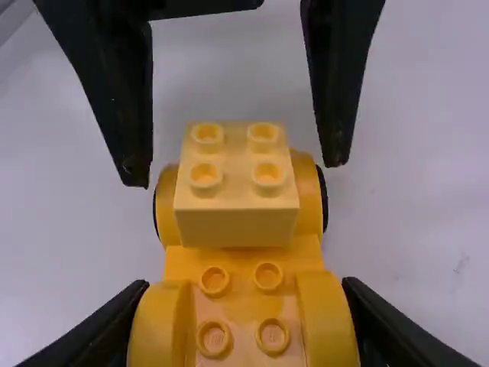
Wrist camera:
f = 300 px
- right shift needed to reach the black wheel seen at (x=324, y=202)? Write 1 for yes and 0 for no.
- 1
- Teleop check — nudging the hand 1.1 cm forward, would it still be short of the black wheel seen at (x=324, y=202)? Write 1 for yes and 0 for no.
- 1
